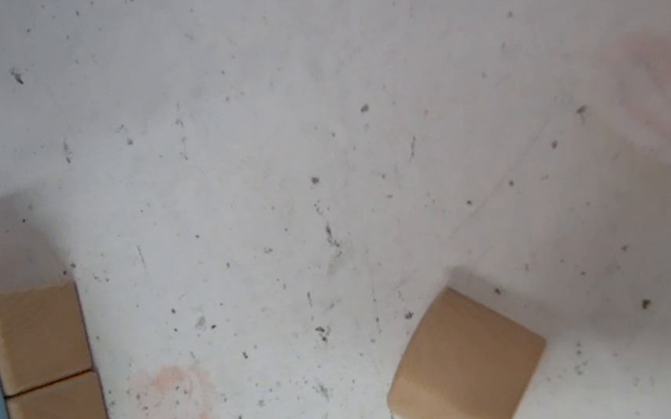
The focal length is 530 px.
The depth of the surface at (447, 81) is 13.5 cm.
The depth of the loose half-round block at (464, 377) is 11.7 cm.
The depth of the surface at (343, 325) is 14.9 cm.
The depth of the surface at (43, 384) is 17.6 cm.
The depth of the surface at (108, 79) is 18.4 cm.
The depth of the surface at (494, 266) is 13.0 cm.
